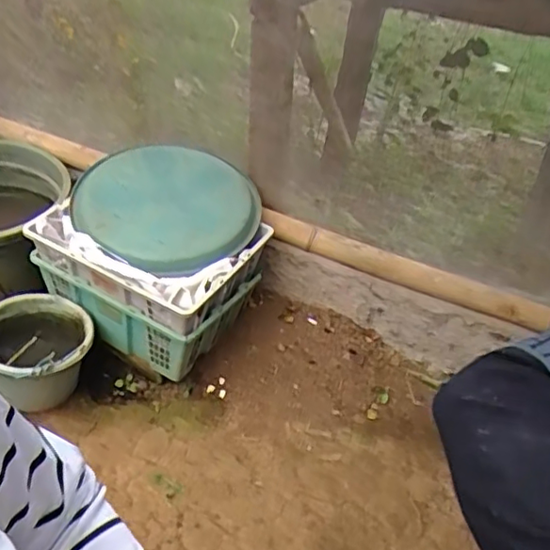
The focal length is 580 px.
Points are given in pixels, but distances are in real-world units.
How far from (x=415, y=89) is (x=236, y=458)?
130.9 cm

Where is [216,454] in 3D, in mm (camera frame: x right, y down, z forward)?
(-154, 469, 1531)

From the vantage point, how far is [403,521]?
4.634ft

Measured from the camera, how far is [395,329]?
5.511 ft

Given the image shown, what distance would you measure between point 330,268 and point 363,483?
1.971ft

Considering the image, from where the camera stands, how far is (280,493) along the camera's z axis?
1.451 m

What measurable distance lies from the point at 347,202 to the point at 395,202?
0.200 m

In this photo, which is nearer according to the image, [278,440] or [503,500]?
[503,500]

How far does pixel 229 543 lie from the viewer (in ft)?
4.368

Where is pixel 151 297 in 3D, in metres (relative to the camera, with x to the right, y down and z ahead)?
(-0.300, 0.054, 1.416)

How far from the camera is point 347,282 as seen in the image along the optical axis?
1.707 metres

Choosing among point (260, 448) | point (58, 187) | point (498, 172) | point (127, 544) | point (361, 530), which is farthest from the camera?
point (498, 172)

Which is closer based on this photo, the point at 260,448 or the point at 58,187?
the point at 260,448

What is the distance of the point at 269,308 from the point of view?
1851 millimetres

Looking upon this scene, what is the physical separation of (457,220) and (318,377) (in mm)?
938

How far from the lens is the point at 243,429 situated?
1.588m

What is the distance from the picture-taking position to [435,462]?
1.510 m

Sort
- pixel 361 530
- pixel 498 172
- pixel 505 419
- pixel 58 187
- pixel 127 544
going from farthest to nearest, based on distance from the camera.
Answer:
1. pixel 498 172
2. pixel 58 187
3. pixel 361 530
4. pixel 505 419
5. pixel 127 544

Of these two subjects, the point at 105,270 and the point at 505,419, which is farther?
the point at 105,270

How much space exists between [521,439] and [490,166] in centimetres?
247.5

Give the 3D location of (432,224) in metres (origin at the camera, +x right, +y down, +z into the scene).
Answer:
(0.626, -0.200, 2.319)

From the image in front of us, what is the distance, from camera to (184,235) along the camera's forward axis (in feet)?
5.162

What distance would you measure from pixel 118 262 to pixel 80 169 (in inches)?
31.27
